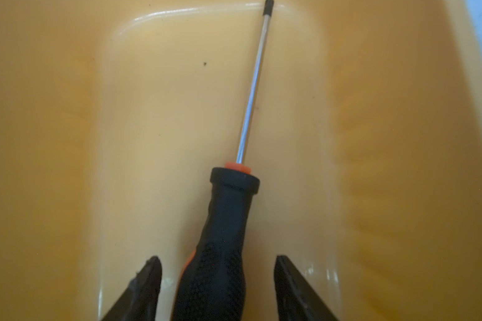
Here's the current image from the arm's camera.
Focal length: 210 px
Straight-line range from the fingertips to the screwdriver: 2.2 cm.
